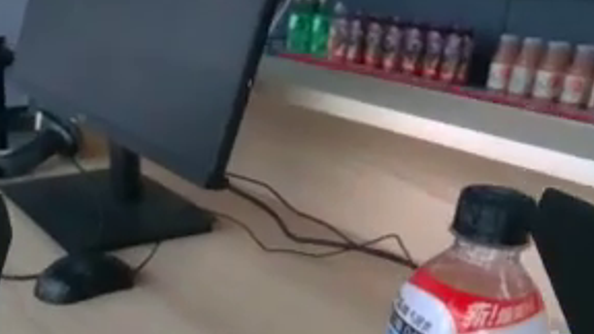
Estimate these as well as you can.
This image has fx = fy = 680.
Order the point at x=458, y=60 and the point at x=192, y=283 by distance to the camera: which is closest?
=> the point at x=192, y=283
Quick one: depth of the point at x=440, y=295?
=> 27.2 centimetres
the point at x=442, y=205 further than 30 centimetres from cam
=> yes
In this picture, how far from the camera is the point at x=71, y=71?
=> 78.2 centimetres
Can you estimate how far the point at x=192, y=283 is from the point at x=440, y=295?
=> 39.7 centimetres
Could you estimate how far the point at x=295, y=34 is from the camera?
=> 241.1 centimetres
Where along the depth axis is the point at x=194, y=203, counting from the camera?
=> 83.2 centimetres
